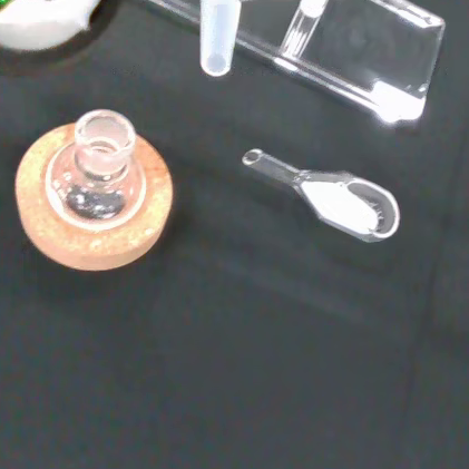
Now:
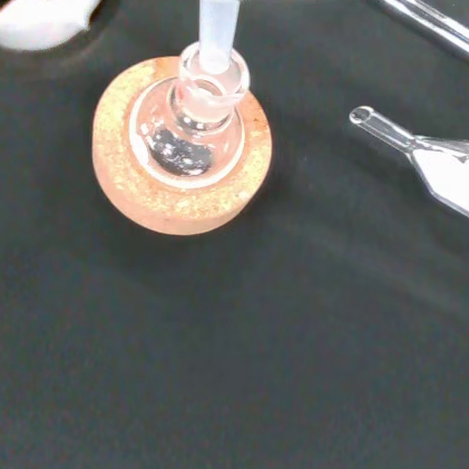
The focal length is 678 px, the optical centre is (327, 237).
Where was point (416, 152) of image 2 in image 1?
[303, 184]
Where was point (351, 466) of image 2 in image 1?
[260, 453]
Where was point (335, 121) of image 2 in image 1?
[231, 164]
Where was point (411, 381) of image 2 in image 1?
[310, 377]
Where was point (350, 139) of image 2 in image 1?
[245, 178]
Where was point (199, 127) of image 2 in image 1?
[106, 178]
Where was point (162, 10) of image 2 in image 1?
[74, 84]
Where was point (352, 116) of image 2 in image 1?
[245, 158]
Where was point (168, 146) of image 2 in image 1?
[79, 196]
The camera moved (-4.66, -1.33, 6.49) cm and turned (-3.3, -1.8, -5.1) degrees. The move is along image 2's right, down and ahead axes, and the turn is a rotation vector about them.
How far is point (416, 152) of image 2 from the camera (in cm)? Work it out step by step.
In image 1: (303, 184)
Lens distortion: small
Without the rotation = (303, 184) rotated by (3.3, 1.8, 5.1) degrees = (331, 144)
Disparity in x = 331 - 416 = -85 px
Pixels from centre = 331 - 327 = 4 px
Depth = (focal length * move right - pixels from centre * move ahead) / disparity = (678 * (-4.66) - 4 * 6.49) / (-85) = (-3159.48 - 25.96) / (-85) = -3185.44 / (-85) = 37.5 cm
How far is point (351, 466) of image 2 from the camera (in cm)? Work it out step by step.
In image 1: (260, 453)
Lens distortion: small
Without the rotation = (260, 453) rotated by (3.3, 1.8, 5.1) degrees = (265, 404)
Disparity in x = 265 - 351 = -86 px
Pixels from centre = 265 - 327 = -62 px
Depth = (focal length * move right - pixels from centre * move ahead) / disparity = (678 * (-4.66) - (-62) * 6.49) / (-86) = (-3159.48 - (-402.38)) / (-86) = -2757.1 / (-86) = 32.1 cm
